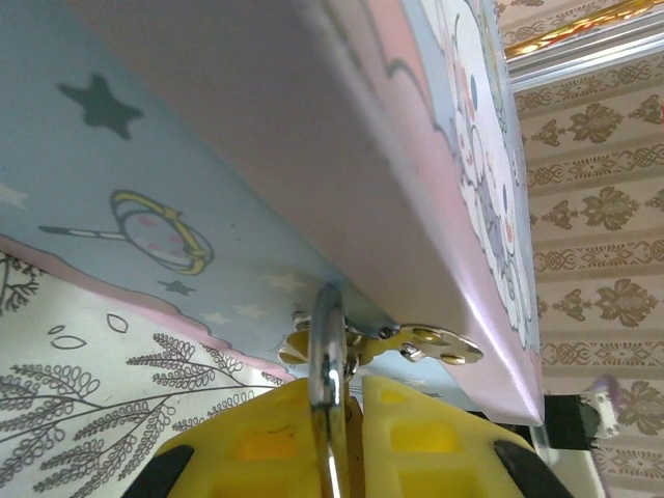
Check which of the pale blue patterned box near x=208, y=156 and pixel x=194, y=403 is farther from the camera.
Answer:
pixel x=194, y=403
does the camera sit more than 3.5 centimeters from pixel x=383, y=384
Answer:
yes
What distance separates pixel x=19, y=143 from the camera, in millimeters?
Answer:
47
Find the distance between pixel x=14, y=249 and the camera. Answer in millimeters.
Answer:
70
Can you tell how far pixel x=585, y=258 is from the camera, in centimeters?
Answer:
60.6
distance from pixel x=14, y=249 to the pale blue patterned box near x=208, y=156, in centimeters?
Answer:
4.9
